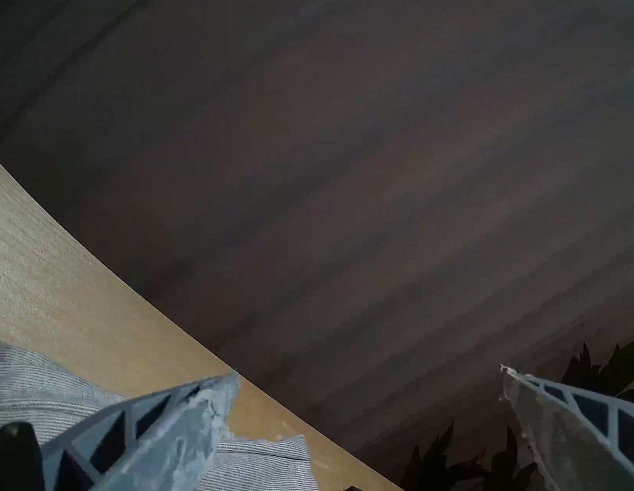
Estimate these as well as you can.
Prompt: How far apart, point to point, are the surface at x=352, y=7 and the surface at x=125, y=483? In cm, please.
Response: about 76.3 cm

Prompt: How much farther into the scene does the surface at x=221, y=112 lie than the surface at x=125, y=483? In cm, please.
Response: about 65.3 cm

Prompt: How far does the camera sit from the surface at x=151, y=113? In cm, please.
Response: about 69.9 cm

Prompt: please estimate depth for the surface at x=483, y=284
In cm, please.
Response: about 105.0 cm

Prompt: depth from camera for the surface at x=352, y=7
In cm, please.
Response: about 65.9 cm

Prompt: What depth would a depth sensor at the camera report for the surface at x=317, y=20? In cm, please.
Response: about 66.2 cm

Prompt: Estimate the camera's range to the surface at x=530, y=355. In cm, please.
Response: about 128.9 cm

